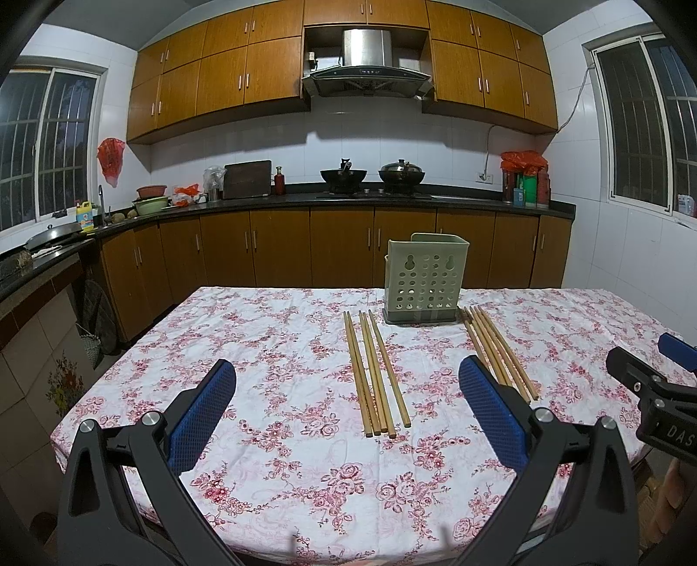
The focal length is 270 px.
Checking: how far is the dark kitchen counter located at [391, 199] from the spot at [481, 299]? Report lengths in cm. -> About 110.3 centimetres apart.
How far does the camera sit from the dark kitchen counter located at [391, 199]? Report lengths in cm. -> About 151.1 centimetres from the camera.
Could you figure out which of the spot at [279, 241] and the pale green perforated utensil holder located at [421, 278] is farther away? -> That would be the spot at [279, 241].
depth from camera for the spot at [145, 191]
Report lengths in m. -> About 1.718 metres from the camera.
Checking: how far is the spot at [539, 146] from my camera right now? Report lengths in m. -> Roughly 1.723 metres.
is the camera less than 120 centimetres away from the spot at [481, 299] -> Yes
